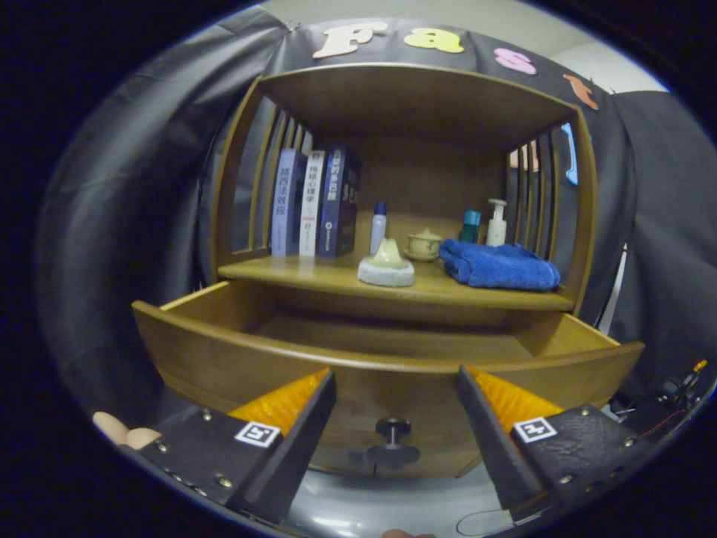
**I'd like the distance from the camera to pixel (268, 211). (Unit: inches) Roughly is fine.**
18

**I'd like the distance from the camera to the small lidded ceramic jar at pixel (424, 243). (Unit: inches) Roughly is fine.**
20

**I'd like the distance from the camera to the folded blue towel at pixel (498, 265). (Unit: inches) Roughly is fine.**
12

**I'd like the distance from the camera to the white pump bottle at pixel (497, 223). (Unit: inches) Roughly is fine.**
19

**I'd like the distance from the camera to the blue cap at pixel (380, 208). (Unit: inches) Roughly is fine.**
21

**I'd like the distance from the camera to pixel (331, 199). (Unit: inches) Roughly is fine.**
18

